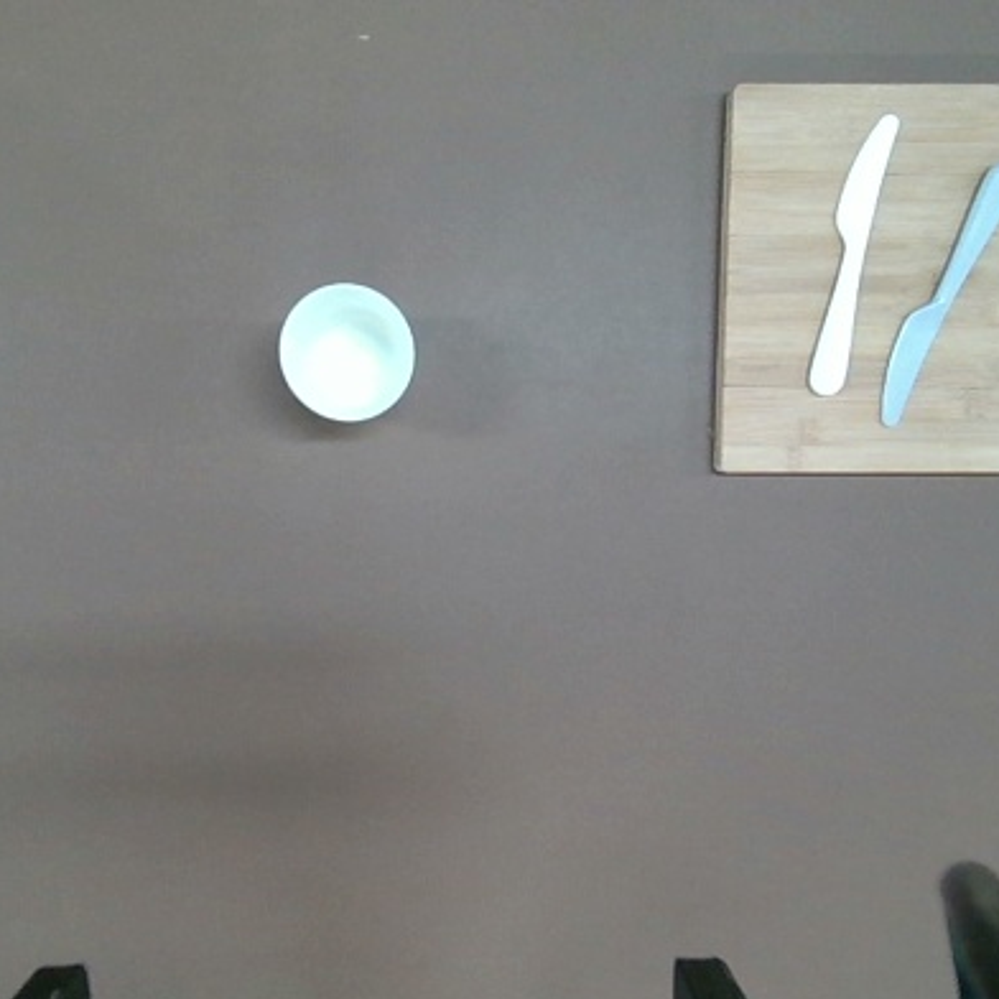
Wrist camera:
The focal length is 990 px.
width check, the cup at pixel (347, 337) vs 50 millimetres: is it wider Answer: yes
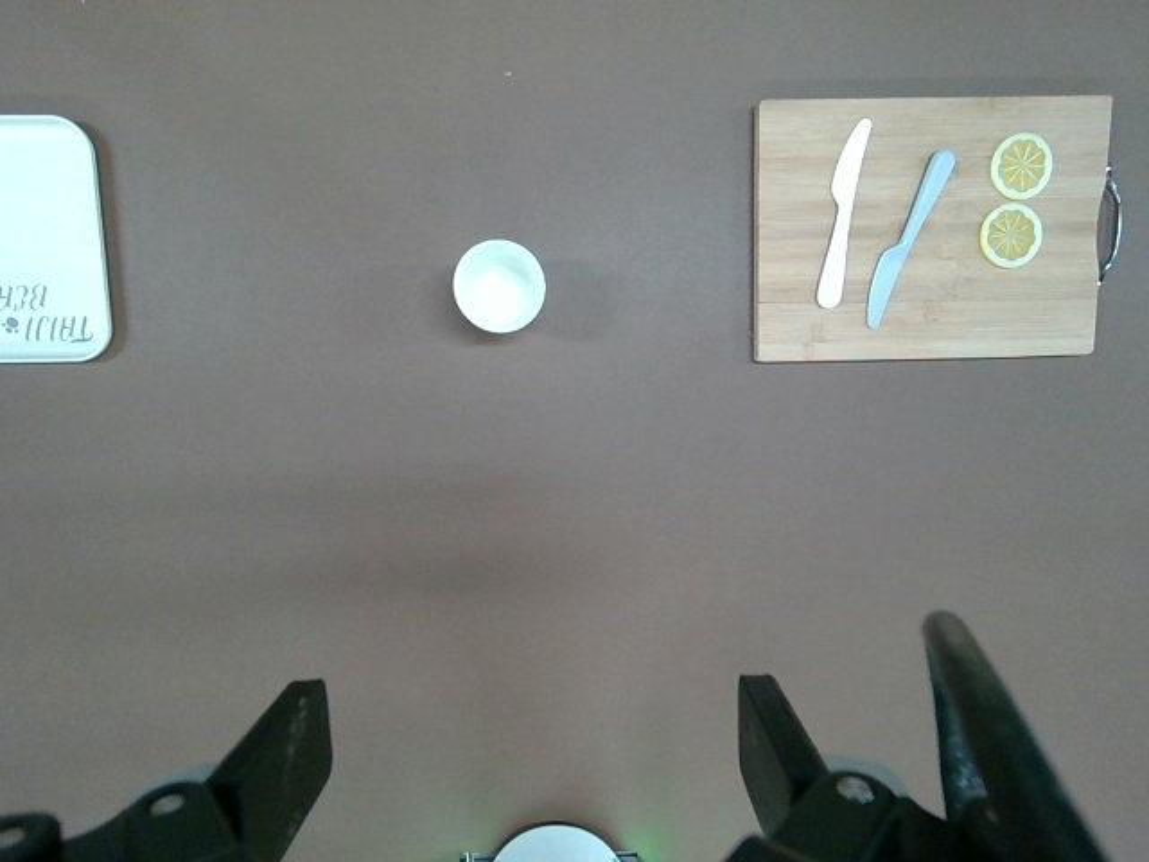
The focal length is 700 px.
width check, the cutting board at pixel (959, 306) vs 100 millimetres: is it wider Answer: yes
